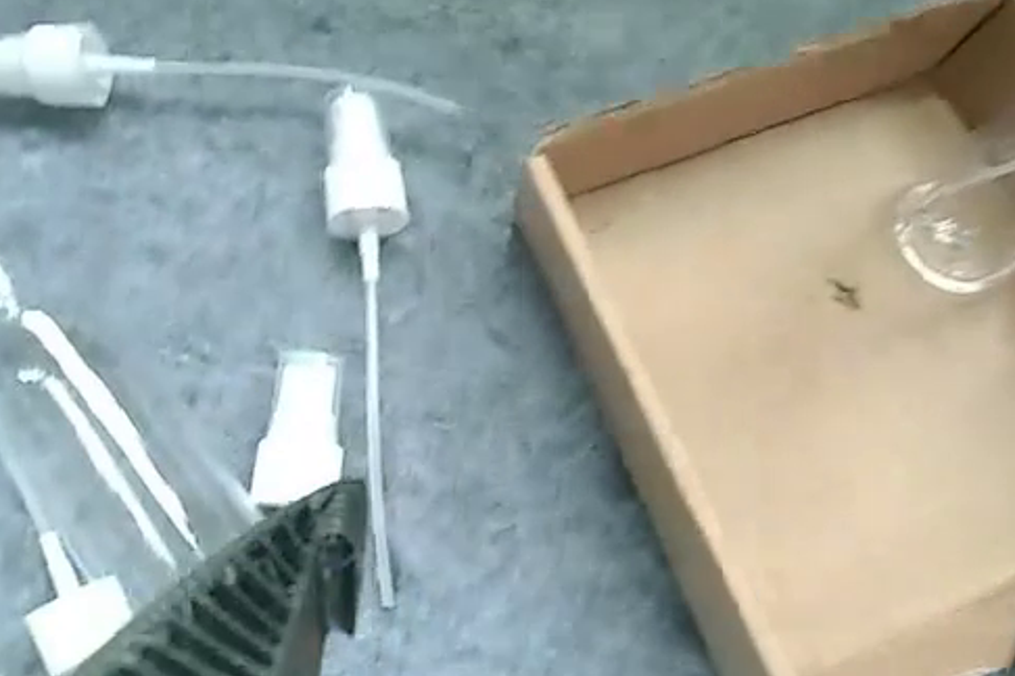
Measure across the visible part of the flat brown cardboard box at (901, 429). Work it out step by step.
True size ≈ 16.4 cm
Opposite edges: (779, 62), (983, 674)
Apparent size = √((983 − 779)² + (674 − 62)²) = 645 px
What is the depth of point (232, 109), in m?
0.294
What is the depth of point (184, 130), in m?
0.290
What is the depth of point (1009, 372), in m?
0.275
